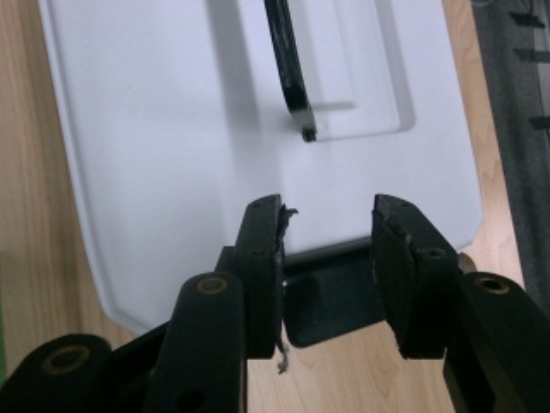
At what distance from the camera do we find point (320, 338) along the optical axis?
5.18 inches

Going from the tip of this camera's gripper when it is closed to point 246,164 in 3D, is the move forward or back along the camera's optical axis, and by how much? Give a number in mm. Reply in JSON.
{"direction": "forward", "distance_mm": 33}

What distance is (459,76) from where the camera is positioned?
14.55 inches

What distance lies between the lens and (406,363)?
1.057 ft

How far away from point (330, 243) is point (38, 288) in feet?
0.66

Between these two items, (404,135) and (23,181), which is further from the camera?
(23,181)

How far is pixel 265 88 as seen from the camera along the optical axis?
0.489ft

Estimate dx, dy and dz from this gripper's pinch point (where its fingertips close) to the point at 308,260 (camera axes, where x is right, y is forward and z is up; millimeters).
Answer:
(-3, 30, -14)

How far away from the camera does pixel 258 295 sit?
74 millimetres

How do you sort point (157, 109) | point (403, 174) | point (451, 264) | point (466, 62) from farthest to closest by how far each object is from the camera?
point (466, 62)
point (403, 174)
point (157, 109)
point (451, 264)

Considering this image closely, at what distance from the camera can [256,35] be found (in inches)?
5.91

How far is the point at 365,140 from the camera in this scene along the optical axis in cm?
16.1

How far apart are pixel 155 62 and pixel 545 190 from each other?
1.50 metres

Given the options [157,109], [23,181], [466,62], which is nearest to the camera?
[157,109]

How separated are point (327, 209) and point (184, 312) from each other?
9.8 cm

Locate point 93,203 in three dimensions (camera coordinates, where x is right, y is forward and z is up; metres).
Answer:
(-0.061, 0.129, 0.001)

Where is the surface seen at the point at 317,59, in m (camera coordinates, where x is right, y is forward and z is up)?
(0.019, 0.163, 0.065)

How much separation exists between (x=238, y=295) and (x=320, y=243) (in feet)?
0.28

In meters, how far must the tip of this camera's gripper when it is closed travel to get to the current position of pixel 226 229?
0.04

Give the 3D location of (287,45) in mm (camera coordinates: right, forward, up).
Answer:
(4, 113, 49)

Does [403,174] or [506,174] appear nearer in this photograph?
[403,174]

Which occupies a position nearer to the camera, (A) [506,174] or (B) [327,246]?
(B) [327,246]

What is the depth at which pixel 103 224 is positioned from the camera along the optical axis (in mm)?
129

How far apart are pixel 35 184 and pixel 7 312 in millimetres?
81

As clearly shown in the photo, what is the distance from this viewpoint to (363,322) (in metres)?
0.14

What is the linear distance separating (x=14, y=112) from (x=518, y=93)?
1.48 m

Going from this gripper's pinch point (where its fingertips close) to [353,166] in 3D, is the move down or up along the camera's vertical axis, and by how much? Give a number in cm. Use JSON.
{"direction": "up", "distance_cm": 2.4}
